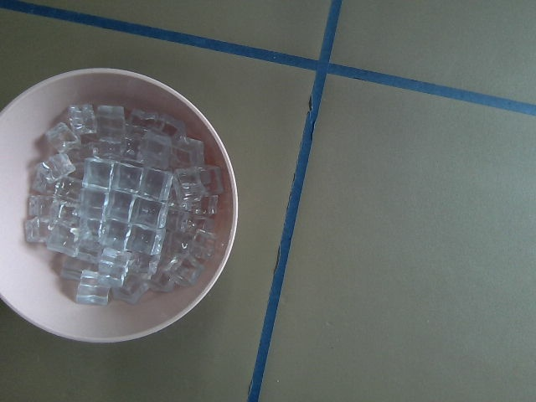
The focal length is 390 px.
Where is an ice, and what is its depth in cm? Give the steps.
Location: (62, 138)
Opposite edges: (52, 128), (72, 148)
Apparent span = √((72 - 52)² + (148 - 128)²) = 28 px
Real span ≈ 2.3 cm
Distance = focal length × real span / apparent span = 390 × 2.3 / 28 = 32.0 cm
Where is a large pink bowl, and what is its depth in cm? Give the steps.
Location: (32, 288)
Opposite edges: (118, 70), (118, 340)
Apparent span = 340 - 70 = 270 px
Real span ≈ 20.1 cm
Distance = focal length × real span / apparent span = 390 × 20.1 / 270 = 29.0 cm
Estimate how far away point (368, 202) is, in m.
0.377
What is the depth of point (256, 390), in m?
0.380
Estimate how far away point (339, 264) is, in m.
0.378
